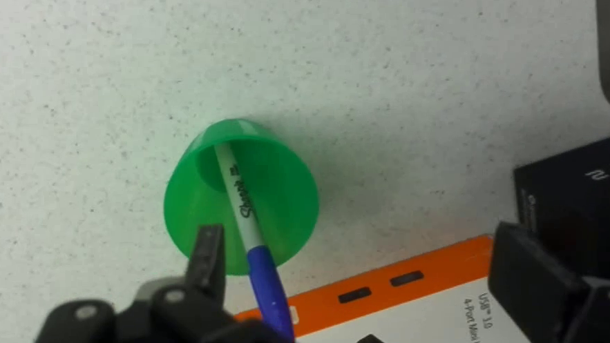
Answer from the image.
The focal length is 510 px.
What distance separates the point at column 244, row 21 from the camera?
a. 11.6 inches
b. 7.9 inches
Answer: a
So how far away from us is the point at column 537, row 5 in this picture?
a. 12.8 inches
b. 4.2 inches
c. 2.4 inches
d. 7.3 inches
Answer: a
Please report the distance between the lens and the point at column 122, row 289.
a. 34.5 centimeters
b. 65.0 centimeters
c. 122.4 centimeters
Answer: a
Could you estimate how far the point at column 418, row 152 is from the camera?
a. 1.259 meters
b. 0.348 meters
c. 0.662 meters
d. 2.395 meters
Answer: b
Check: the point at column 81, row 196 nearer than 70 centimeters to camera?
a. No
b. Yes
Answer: b
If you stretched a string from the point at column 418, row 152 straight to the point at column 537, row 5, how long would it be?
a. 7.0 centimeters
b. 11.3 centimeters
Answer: b
